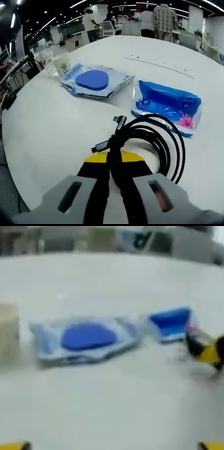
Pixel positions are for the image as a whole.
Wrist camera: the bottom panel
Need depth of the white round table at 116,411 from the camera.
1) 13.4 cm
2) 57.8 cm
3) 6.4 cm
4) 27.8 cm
4
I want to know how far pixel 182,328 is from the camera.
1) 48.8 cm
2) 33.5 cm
1
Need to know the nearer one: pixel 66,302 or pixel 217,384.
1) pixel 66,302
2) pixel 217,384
2
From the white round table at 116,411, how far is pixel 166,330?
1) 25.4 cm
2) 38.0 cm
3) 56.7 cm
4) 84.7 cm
1
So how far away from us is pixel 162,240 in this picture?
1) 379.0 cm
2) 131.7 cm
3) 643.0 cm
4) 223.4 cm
4
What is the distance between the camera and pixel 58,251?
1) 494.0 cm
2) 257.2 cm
2
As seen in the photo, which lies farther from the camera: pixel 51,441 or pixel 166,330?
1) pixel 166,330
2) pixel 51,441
1
